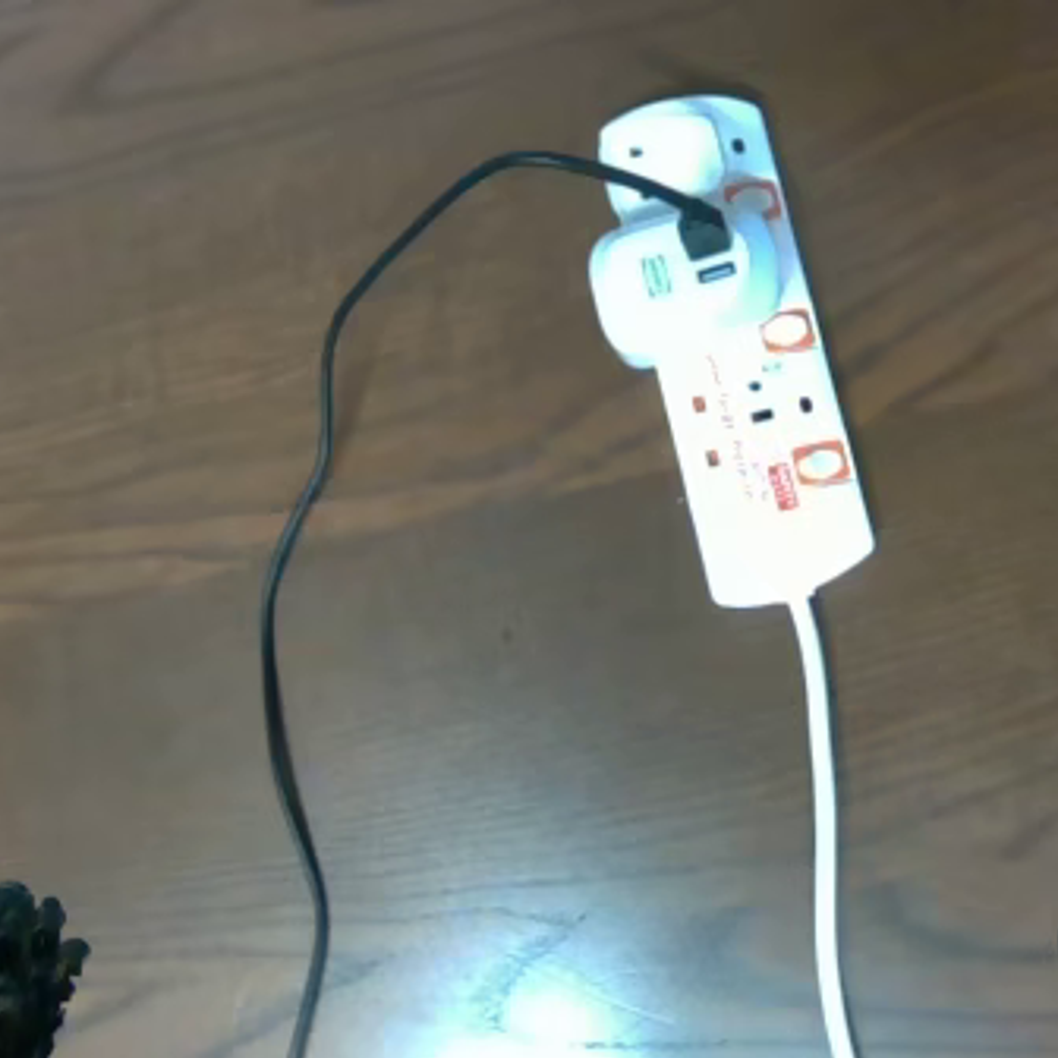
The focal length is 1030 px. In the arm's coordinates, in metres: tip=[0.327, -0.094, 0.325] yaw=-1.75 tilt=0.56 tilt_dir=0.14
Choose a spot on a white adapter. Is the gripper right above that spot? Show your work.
White adapter: pixel (706, 319)
Spot straight below the gripper: (682, 725)
Gap right in the picture ≈ 0.013 m
Gap up in the picture ≈ 0.151 m
Picture right, in the arm's axes = (cos(yaw), sin(yaw)) = (cos(-1.75), sin(-1.75)) = (-0.178, -0.984)
Picture up, in the arm's axes = (-sin(yaw), cos(yaw)) = (0.984, -0.178)
Move = gap right * picture right + gap up * picture up = 0.013 * (-0.178, -0.984) + 0.151 * (0.984, -0.178) = (0.146, -0.040) m
Target = tip + move = (0.327, -0.094) + (0.146, -0.040) = (0.473, -0.134) m
Length of the move = sqrt(0.146^2 + (-0.040)^2) = 0.151 m
Lined up (within 0.02 m)? 0.151 >= 0.02, so no
